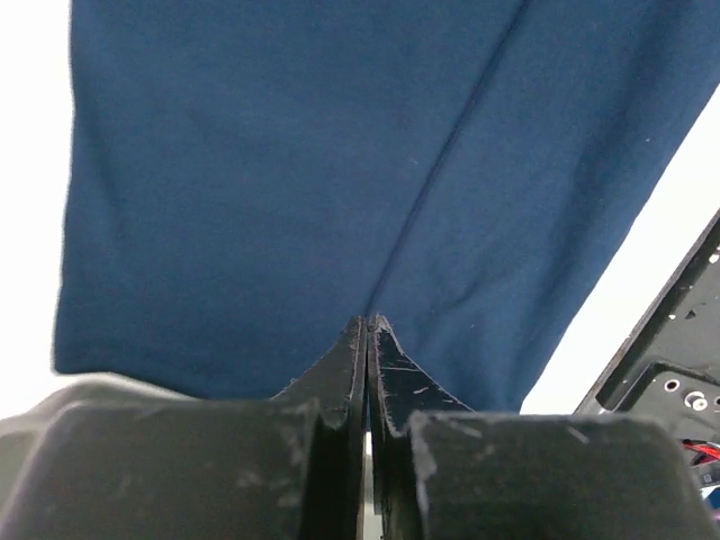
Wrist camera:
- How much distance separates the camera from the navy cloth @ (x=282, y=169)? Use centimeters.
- 25.5 cm
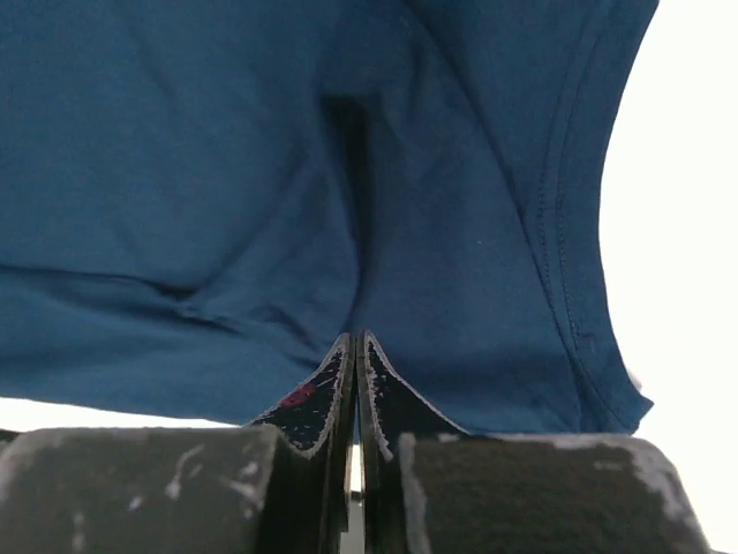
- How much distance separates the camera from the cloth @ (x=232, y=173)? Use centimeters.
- 21.7 cm
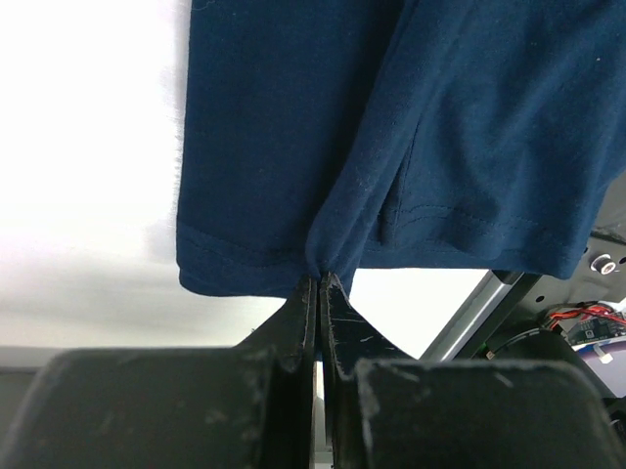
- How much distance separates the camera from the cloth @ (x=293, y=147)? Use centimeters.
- 15.0 cm
